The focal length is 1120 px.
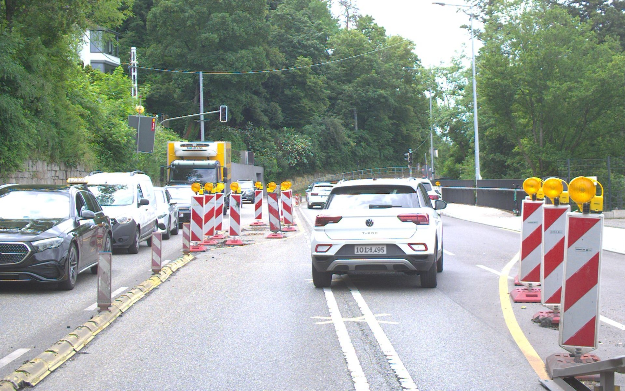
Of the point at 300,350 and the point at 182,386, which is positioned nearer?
the point at 182,386

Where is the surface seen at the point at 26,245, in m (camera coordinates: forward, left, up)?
(15.09, 3.84, -0.72)

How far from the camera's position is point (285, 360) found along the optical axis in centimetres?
976

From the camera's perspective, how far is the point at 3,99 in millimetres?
27931

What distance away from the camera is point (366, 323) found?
12184 mm

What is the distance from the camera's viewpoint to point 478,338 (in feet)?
37.2

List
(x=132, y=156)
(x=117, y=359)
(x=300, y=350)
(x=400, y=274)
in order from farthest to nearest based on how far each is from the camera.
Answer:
(x=132, y=156) → (x=400, y=274) → (x=300, y=350) → (x=117, y=359)

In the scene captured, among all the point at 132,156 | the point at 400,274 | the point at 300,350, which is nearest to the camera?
the point at 300,350

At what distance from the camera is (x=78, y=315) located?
504 inches

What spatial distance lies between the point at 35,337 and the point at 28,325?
0.97 meters

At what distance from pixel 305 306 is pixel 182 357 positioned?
4230 mm

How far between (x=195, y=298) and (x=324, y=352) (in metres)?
5.04

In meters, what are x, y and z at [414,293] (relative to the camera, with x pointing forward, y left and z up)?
(15.10, -1.41, -1.37)

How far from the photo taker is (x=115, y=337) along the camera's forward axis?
11.1 meters

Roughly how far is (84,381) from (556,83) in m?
37.5

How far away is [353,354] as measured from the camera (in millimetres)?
10037

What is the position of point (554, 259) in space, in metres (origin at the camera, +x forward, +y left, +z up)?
(11.70, -2.56, -0.71)

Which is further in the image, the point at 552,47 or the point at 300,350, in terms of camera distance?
the point at 552,47

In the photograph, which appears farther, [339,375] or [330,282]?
[330,282]

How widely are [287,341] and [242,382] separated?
235cm

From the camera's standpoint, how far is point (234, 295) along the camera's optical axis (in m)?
15.3

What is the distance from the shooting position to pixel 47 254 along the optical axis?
15.2 m

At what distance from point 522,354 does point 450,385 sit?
5.74 feet
